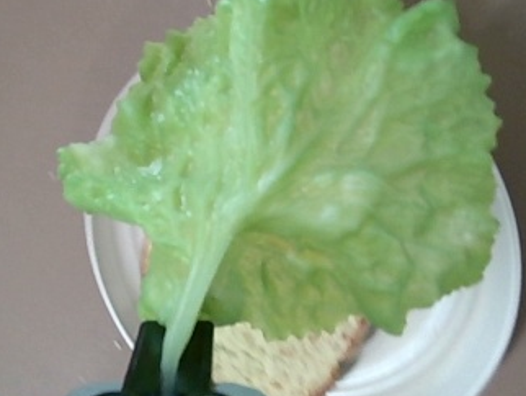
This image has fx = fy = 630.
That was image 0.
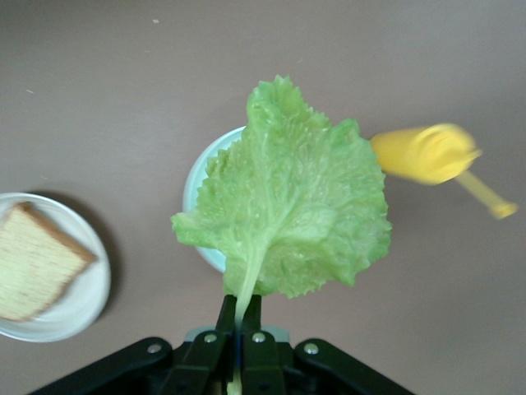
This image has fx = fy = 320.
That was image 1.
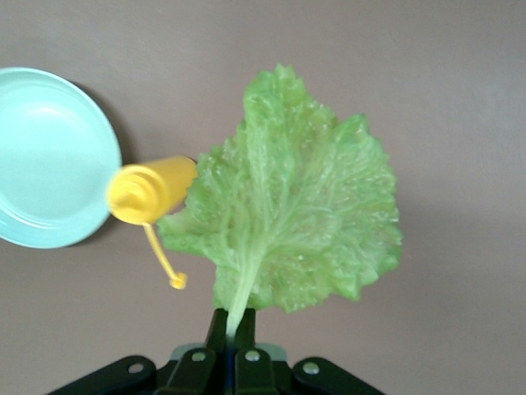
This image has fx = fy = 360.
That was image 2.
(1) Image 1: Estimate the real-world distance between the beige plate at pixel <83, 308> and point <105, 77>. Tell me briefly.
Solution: ~30 cm
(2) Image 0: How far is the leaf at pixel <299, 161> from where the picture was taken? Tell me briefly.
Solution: It's about 16 cm away.
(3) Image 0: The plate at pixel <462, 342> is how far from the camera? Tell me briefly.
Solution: It's about 27 cm away.
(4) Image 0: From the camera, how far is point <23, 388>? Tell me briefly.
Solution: That's 41 cm.
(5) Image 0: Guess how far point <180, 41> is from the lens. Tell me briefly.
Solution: That's 16 cm.
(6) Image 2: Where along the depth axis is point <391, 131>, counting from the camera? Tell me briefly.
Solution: Somewhere near 39 cm.
